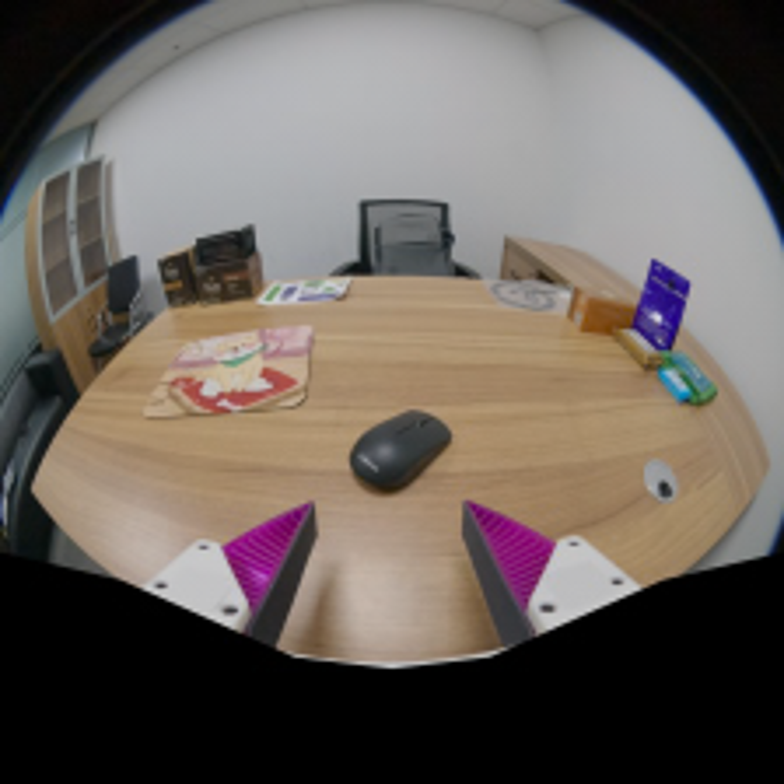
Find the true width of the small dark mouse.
Around 6 cm, I'd say.
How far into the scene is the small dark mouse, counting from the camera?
Roughly 27 cm from the viewpoint.
